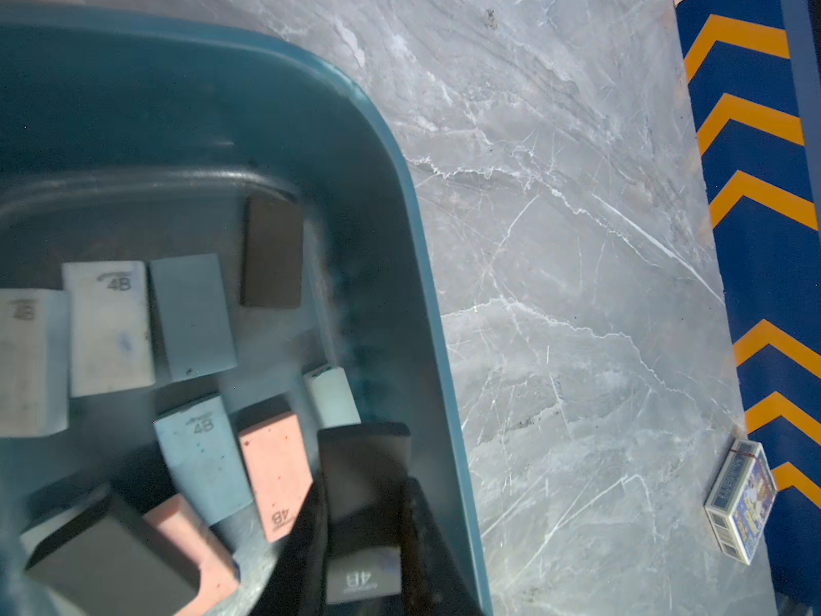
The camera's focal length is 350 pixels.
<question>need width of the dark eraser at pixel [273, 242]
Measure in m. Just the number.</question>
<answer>0.024</answer>
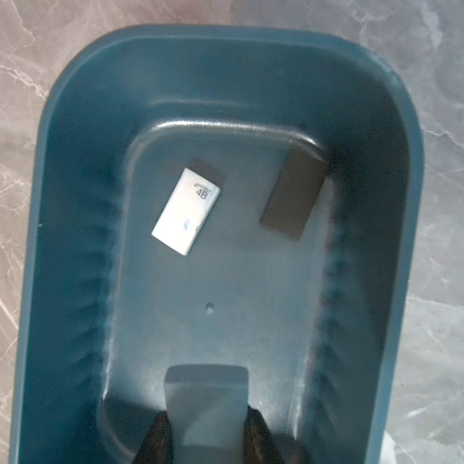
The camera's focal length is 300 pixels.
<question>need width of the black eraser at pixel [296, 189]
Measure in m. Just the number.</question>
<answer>0.024</answer>
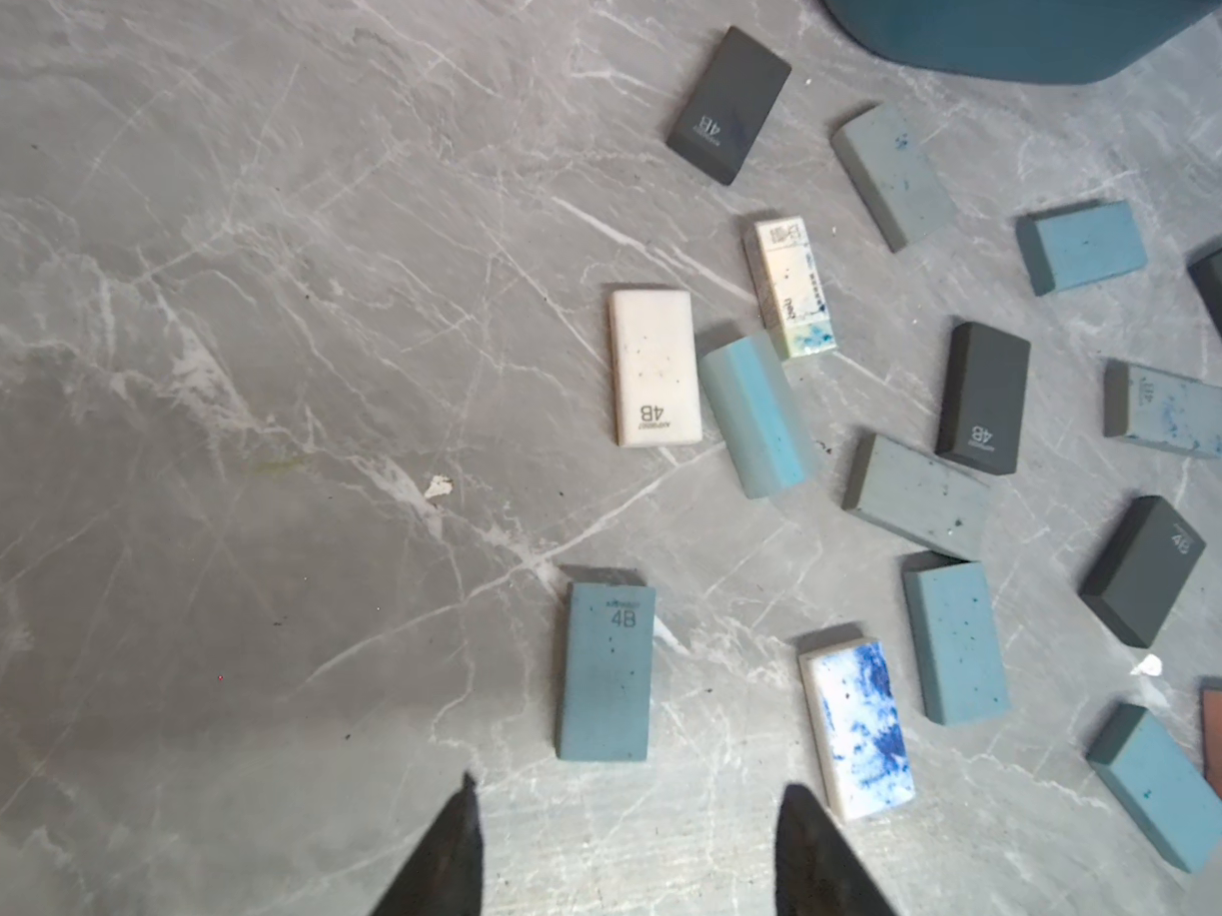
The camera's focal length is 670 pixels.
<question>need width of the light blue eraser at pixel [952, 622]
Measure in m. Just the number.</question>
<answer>0.027</answer>
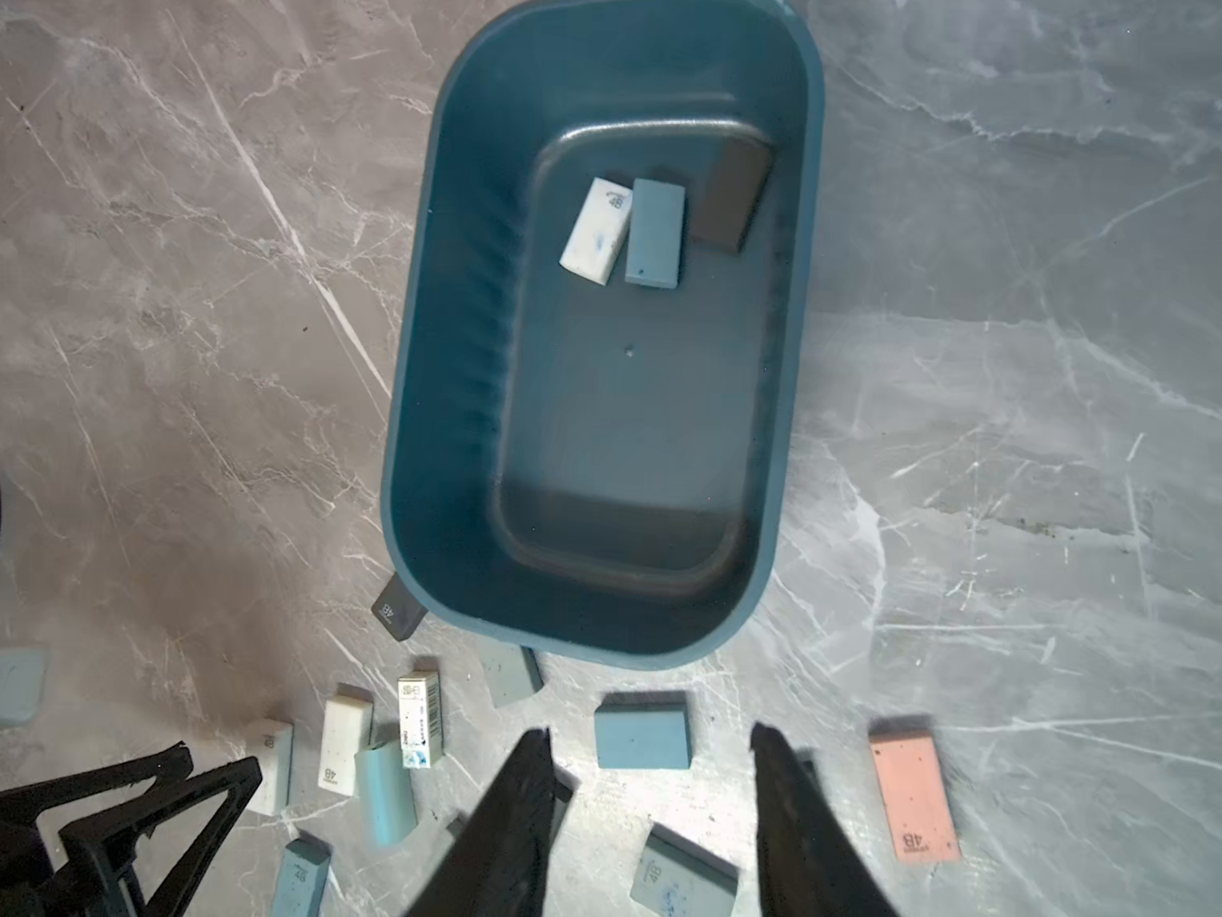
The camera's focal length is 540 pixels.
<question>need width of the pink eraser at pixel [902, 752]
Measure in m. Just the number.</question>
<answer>0.024</answer>
